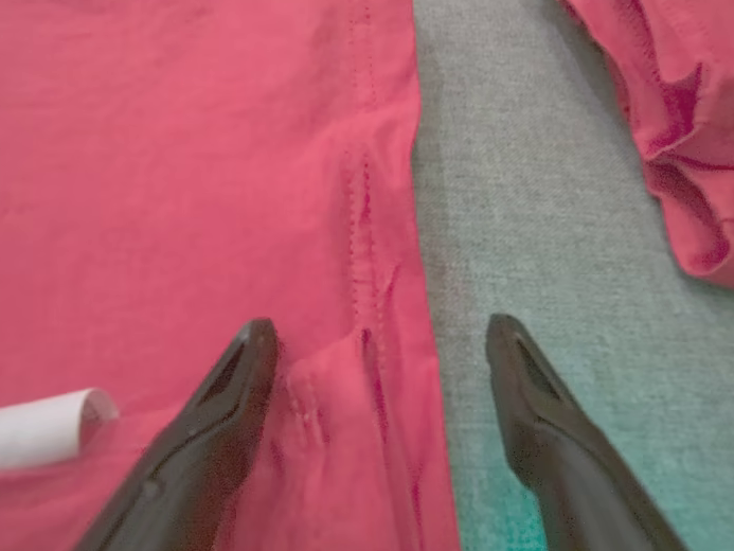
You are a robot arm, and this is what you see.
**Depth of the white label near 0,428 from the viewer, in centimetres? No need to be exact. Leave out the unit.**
8

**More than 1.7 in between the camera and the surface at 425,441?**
yes

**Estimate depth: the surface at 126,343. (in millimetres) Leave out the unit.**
103

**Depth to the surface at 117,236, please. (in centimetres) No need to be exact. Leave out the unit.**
12

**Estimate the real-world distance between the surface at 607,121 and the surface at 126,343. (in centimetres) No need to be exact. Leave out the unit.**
14

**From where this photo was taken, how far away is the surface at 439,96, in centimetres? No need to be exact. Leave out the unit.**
15

